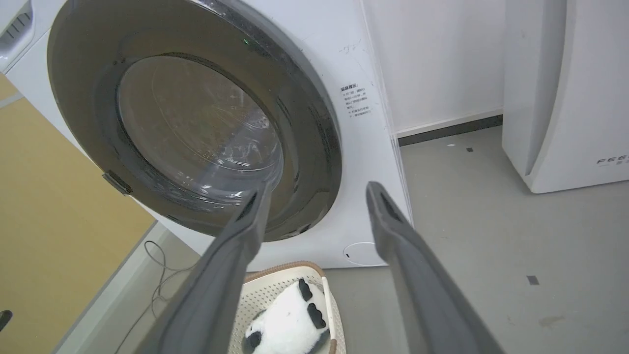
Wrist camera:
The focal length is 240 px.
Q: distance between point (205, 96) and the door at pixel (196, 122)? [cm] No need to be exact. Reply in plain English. They're about 7cm apart.
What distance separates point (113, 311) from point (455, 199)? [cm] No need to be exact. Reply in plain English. The distance is about 132cm.
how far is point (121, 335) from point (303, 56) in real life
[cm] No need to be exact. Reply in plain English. approx 111cm
